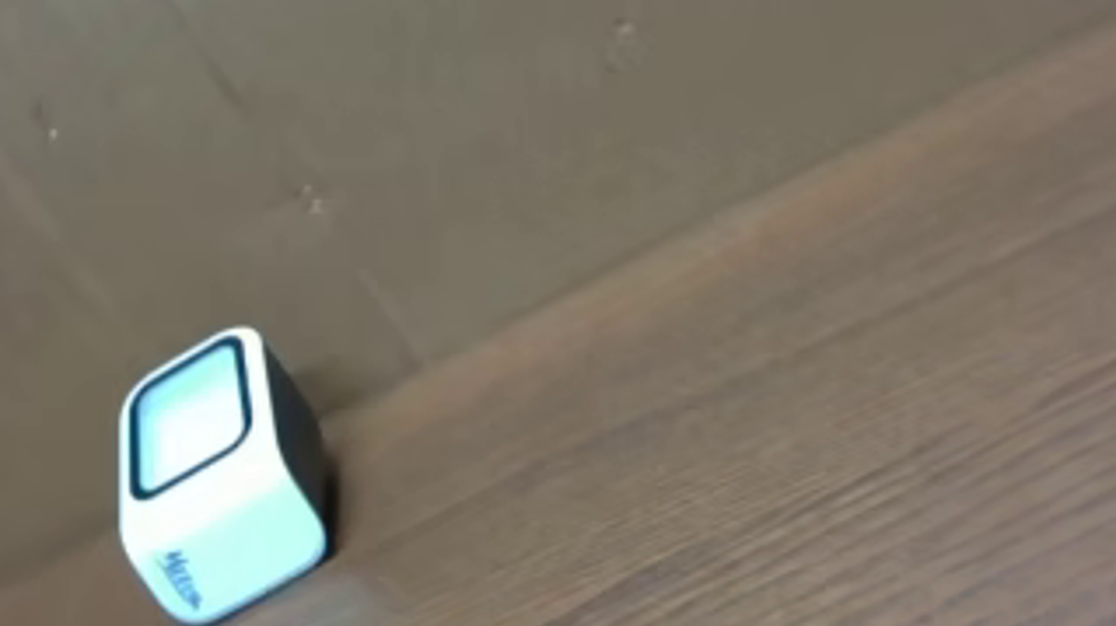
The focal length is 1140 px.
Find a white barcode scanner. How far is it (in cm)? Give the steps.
Position in the image: (222, 449)
Opposite edges: (121, 538), (312, 421)
Size in pixels = sqrt((312 - 121)**2 + (538 - 421)**2) = 224 px
Real size ~ 10.7 cm
Distance = focal length * real size / size in pixels = 1140 * 10.7 / 224 = 54.5 cm
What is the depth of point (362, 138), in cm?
62.0
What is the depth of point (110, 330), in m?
0.68
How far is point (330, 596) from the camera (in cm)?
51.5
